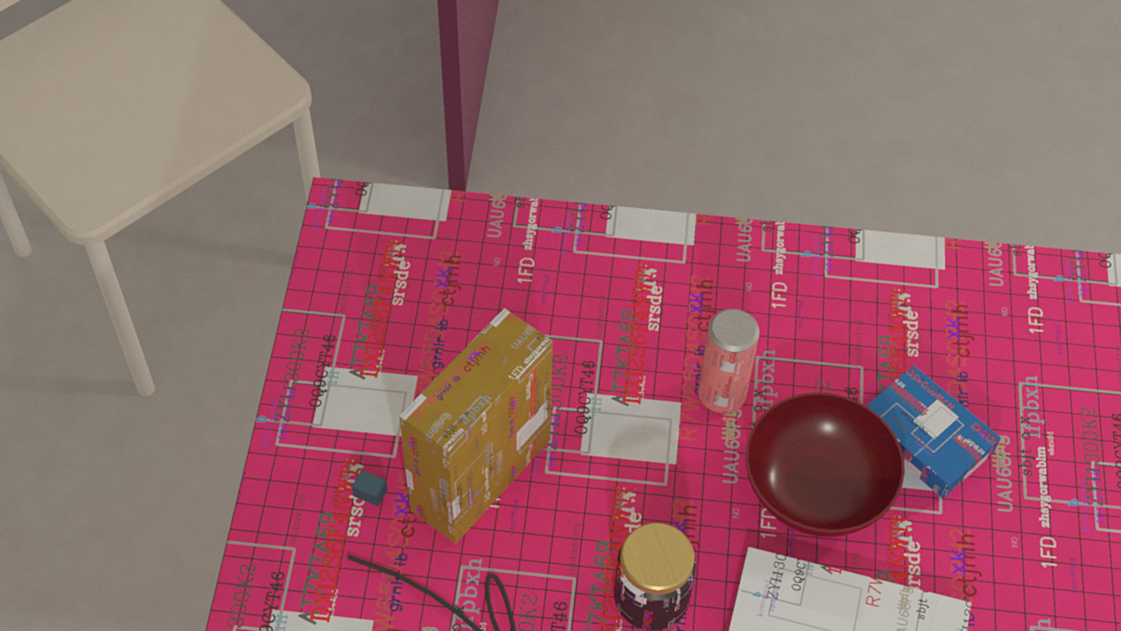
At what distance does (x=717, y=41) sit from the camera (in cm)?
333.5

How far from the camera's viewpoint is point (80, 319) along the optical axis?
2955 mm

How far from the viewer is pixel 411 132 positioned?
10.486ft

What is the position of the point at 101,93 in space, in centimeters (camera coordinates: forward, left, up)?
(263.6, 70.5, 34.1)

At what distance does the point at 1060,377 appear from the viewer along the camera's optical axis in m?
1.91

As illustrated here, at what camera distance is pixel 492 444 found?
67.34 inches

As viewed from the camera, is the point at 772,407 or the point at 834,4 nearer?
the point at 772,407

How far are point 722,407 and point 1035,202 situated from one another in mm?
1473

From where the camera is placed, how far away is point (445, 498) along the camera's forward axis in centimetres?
171.3

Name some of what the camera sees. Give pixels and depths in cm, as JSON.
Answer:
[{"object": "bowl", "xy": [824, 464], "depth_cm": 184.2}]

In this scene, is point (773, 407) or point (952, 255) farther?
point (952, 255)

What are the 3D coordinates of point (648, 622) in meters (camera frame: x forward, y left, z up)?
(1.716, -0.088, -0.307)

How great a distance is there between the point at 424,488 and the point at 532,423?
0.438ft

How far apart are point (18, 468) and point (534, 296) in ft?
4.01

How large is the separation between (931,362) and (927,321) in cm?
5.5

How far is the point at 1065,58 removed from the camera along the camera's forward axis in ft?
10.91

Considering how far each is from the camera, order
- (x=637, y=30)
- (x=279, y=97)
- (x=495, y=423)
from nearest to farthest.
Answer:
(x=495, y=423)
(x=279, y=97)
(x=637, y=30)

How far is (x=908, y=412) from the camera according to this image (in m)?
1.85
